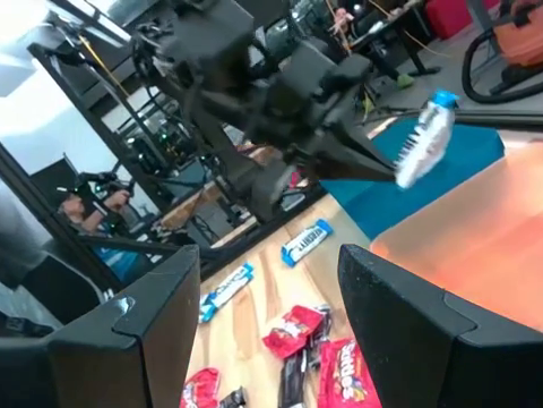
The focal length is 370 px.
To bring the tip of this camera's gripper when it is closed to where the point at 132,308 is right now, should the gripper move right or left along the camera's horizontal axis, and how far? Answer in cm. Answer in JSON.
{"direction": "left", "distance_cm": 2.8}

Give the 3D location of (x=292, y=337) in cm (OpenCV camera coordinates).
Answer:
(2.2, 14.8, 41.4)

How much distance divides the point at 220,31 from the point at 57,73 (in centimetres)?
274.3

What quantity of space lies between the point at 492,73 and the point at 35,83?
4002mm

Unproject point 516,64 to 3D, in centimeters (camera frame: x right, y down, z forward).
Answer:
(173.6, -99.5, 272.0)

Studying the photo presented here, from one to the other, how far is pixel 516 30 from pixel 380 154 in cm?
289.2

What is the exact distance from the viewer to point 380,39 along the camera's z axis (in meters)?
4.261

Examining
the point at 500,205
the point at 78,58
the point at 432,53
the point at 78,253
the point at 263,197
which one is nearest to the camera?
the point at 263,197

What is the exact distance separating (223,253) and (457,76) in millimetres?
3389

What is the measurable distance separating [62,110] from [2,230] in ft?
4.050

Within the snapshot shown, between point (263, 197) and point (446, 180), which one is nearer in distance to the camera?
point (263, 197)

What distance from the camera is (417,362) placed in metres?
0.073

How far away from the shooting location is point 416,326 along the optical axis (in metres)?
0.073

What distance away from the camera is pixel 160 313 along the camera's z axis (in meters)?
0.064

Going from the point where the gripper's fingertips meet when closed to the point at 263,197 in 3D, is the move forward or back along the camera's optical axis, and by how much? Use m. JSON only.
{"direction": "forward", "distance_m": 0.203}

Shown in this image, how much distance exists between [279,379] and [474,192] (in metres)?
0.277

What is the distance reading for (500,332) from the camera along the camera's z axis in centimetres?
6.3

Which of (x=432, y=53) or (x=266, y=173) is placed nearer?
(x=266, y=173)

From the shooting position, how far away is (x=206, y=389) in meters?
0.436

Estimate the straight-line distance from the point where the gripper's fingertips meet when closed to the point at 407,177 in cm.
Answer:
23.5

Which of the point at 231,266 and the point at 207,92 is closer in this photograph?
the point at 207,92

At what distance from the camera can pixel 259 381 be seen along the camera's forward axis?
41.3 cm

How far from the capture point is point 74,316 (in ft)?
10.204

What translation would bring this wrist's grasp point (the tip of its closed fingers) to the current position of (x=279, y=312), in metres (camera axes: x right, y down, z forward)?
(0.008, 0.130, 0.398)

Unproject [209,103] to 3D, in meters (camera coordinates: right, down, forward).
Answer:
(-0.060, -0.097, 0.354)

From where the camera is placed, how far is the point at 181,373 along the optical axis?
82 millimetres

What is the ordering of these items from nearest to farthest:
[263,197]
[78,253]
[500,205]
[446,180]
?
[263,197]
[500,205]
[446,180]
[78,253]
